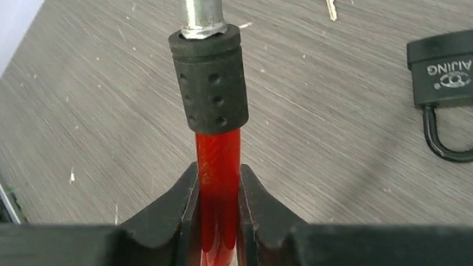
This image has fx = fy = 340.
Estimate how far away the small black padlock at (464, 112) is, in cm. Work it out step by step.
Actual size ≈ 8.7 cm
Edge pixels: (453, 33), (471, 160)
Size in the image = √((471 − 453)² + (160 − 33)²) = 128 px
Depth = focal length × actual size / size in the image = 340 × 8.7 / 128 = 23.1 cm
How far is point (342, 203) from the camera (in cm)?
26.8
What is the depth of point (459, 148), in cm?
23.6
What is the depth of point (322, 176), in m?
0.281
